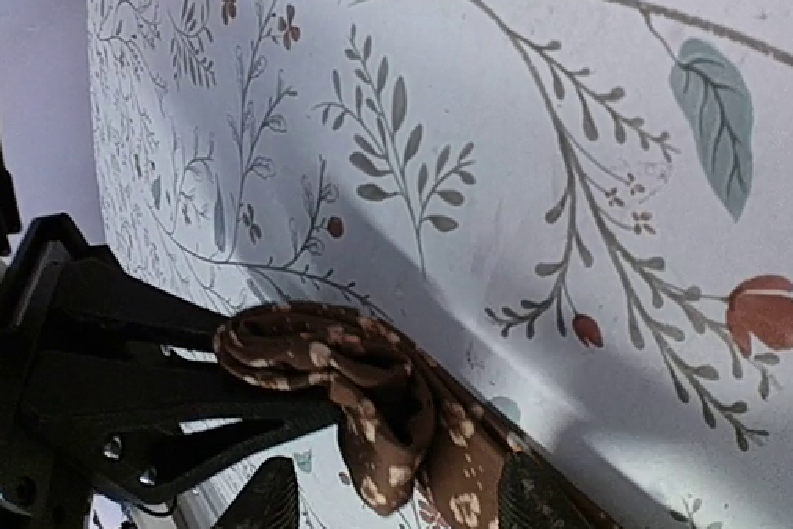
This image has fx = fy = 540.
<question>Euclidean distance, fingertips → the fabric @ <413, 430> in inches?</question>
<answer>0.5 inches</answer>
